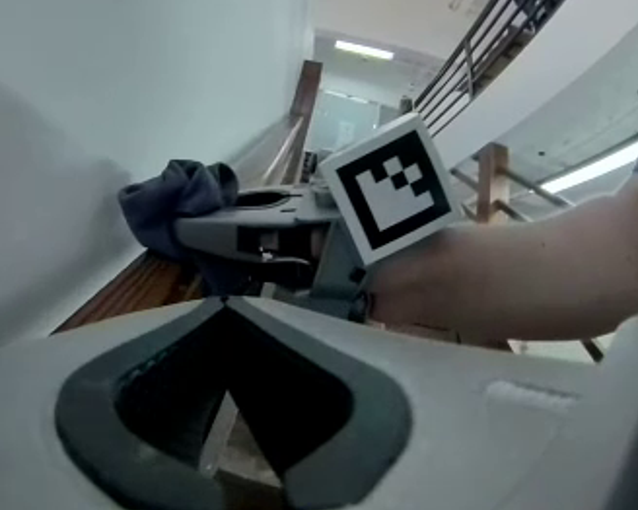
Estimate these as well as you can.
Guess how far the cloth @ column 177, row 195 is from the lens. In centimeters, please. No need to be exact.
~20 centimeters
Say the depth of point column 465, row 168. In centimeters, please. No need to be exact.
~225 centimeters
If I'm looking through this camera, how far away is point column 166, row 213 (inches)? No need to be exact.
~8 inches
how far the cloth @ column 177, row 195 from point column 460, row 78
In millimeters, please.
~3062 millimeters
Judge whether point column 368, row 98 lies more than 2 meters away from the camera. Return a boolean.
True
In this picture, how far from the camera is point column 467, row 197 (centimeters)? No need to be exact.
~230 centimeters
